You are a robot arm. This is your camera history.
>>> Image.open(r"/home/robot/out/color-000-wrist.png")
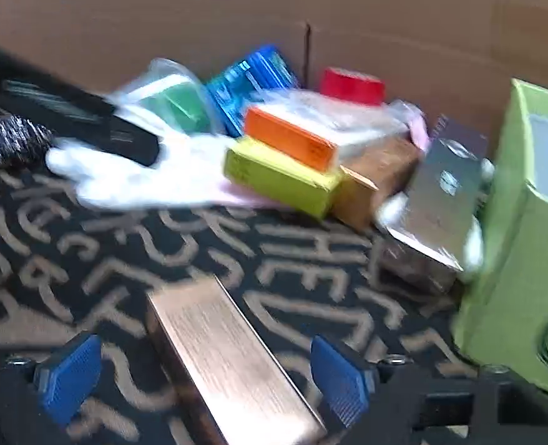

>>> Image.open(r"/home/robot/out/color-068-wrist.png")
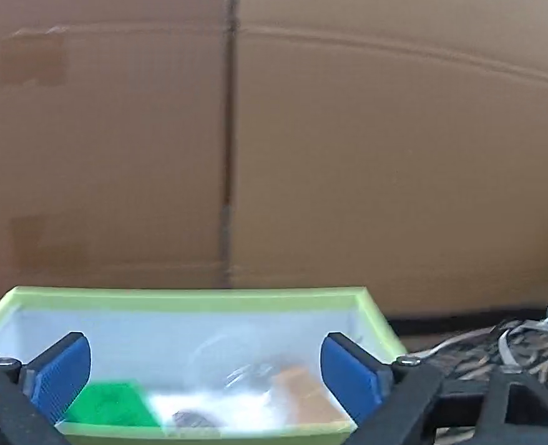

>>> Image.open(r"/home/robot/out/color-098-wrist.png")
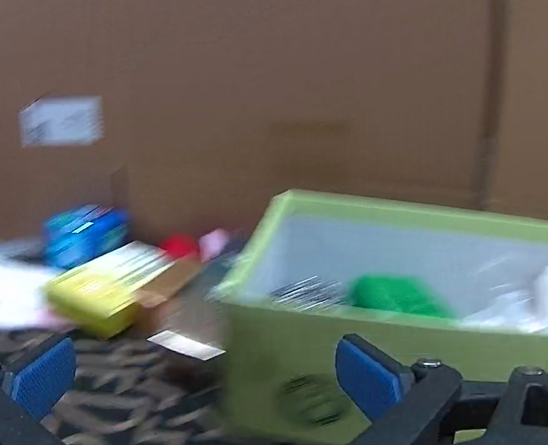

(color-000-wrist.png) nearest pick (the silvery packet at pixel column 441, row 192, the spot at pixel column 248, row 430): spot at pixel column 248, row 430
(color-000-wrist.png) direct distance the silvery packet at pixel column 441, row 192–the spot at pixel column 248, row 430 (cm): 17.4
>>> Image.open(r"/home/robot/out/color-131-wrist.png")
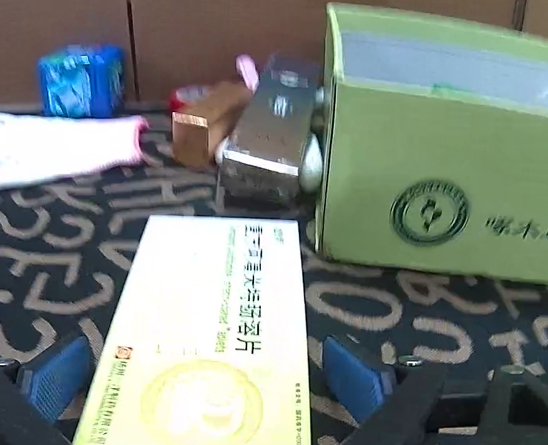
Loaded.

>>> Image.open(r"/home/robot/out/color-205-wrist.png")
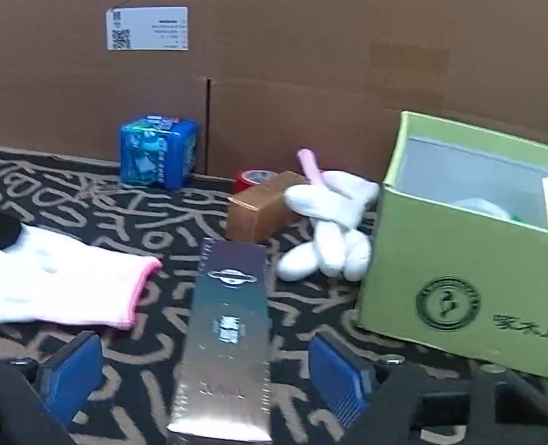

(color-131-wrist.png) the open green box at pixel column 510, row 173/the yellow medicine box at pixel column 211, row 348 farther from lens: open green box
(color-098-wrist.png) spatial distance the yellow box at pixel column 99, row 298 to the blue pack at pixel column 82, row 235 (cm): 9.8
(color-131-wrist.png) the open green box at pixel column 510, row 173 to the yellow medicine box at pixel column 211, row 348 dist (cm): 14.5
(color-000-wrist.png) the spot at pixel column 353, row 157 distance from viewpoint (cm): 26.9
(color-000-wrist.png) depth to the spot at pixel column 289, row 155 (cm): 26.4
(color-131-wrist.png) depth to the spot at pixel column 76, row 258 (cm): 19.3
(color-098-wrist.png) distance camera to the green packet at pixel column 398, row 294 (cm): 28.3
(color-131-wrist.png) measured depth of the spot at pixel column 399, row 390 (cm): 8.1
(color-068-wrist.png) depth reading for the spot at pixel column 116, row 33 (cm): 35.6
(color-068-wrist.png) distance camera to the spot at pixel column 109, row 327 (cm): 34.1
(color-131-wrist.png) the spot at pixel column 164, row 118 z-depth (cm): 34.5
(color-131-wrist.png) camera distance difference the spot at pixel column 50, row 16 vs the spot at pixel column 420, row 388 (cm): 24.7
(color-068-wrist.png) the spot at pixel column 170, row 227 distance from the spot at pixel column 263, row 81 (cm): 16.1
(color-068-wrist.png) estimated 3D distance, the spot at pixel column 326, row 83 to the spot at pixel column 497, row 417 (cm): 38.8
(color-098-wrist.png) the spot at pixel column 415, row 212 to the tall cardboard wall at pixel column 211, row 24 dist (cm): 23.2
